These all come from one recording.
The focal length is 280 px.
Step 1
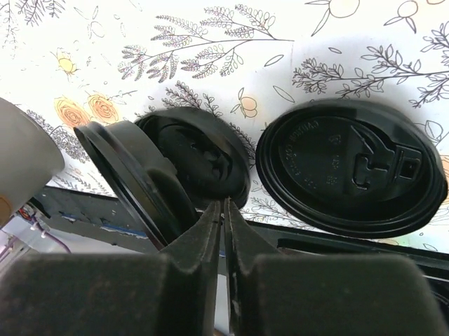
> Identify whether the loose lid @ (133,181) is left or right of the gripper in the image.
left
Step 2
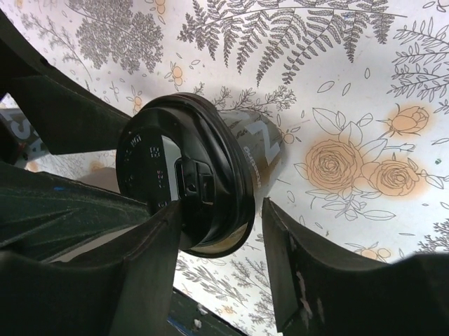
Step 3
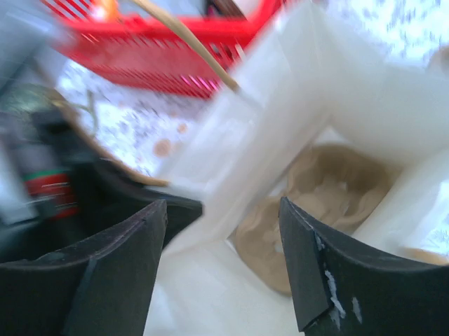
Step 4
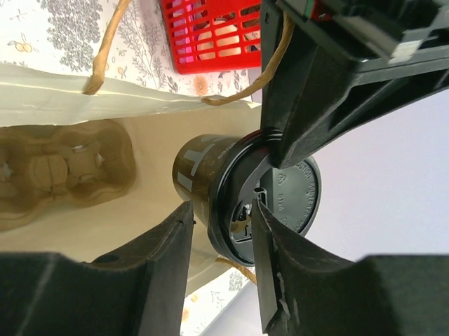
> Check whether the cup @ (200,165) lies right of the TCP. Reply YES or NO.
NO
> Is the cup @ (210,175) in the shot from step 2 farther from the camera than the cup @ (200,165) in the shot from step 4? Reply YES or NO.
NO
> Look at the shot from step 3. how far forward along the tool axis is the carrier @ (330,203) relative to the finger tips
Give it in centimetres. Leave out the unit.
10.7
